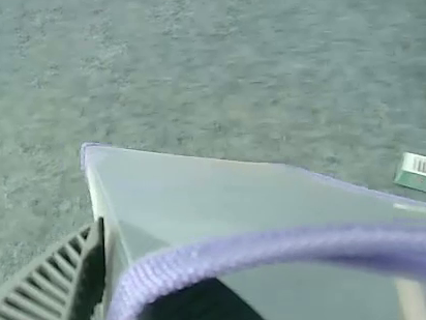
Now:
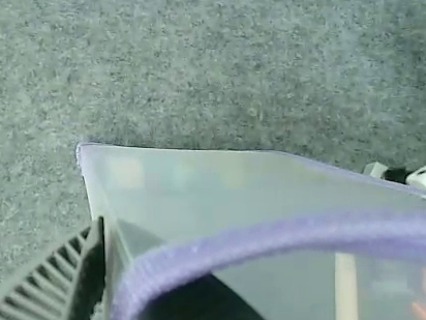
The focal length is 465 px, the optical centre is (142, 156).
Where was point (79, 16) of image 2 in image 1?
[113, 86]
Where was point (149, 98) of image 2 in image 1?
[179, 138]
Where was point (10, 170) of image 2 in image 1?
[60, 207]
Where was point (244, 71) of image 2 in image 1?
[262, 107]
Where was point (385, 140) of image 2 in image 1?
[410, 144]
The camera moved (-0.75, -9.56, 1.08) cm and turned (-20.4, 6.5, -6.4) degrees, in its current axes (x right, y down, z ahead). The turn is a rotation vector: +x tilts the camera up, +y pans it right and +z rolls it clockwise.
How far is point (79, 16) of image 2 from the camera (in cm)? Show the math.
In image 1: (113, 86)
Lens distortion: small
With the camera's turn undone = (113, 86) rotated by (20.4, -6.5, 6.4) degrees = (71, -110)
Parallax in y = -110 − 16 = -126 px
Pixels from centre = -110 − 156 = -266 px
Depth = (focal length × move down − pixels from centre × move ahead) ÷ parallax = (465 × (-9.56) − (-266) × 1.08) ÷ (-126) = (-4445.4 − (-287.28)) ÷ (-126) = -4158.12 ÷ (-126) = 33.0 cm
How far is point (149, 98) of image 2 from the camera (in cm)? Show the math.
In image 1: (179, 138)
Lens distortion: small
With the camera's turn undone = (179, 138) rotated by (20.4, -6.5, 6.4) degrees = (138, -36)
Parallax in y = -36 − 98 = -134 px
Pixels from centre = -36 − 156 = -192 px
Depth = (focal length × move down − pixels from centre × move ahead) ÷ parallax = (465 × (-9.56) − (-192) × 1.08) ÷ (-134) = (-4445.4 − (-207.36)) ÷ (-134) = -4238.04 ÷ (-134) = 31.6 cm
